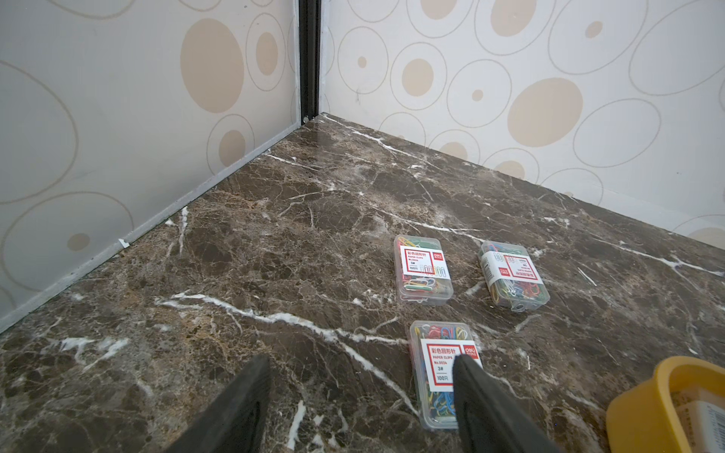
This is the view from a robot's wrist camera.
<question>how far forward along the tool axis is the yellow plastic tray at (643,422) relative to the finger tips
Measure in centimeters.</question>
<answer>Something like 3.3 cm.</answer>
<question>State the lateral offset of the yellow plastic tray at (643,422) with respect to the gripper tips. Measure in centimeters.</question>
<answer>Around 19.0 cm to the right.</answer>
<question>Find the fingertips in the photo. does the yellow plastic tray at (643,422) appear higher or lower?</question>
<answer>In the photo, the yellow plastic tray at (643,422) appears lower than the fingertips.</answer>
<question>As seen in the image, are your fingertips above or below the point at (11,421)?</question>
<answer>In the image, the fingertips are above the point at (11,421).</answer>
